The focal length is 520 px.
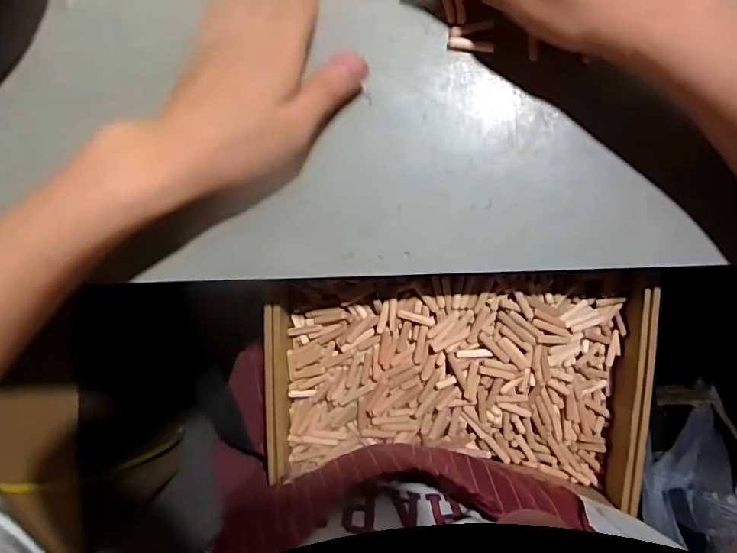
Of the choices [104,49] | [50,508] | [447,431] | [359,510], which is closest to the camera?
[359,510]

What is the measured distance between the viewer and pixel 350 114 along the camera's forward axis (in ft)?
1.086

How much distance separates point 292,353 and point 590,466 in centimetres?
26.7

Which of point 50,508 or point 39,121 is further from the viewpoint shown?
point 50,508

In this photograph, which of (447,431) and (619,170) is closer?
(619,170)

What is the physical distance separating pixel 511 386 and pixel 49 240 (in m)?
0.313

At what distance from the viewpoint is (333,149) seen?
335 mm

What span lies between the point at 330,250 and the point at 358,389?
0.129 meters

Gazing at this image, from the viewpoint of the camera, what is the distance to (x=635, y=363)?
0.385 m

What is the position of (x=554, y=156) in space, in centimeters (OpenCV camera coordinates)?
(12.0, -7.7, 32.9)

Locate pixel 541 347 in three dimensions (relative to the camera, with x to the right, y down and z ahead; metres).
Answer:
(0.133, 0.055, 0.392)

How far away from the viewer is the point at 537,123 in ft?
1.083

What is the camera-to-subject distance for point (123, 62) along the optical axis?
35.6 centimetres

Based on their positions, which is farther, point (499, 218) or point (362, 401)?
point (362, 401)

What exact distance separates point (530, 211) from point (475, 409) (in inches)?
6.54

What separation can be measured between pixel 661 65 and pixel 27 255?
1.130 feet

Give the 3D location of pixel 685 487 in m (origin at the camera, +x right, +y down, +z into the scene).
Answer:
(0.461, 0.307, 0.729)

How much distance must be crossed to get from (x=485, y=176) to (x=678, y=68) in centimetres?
12.0

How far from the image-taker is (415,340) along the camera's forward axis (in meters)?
0.397

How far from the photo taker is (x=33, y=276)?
0.929ft

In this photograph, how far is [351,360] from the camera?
0.413m

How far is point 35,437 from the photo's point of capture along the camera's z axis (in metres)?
0.843

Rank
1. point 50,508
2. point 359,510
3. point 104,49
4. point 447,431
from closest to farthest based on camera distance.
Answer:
point 359,510
point 104,49
point 447,431
point 50,508
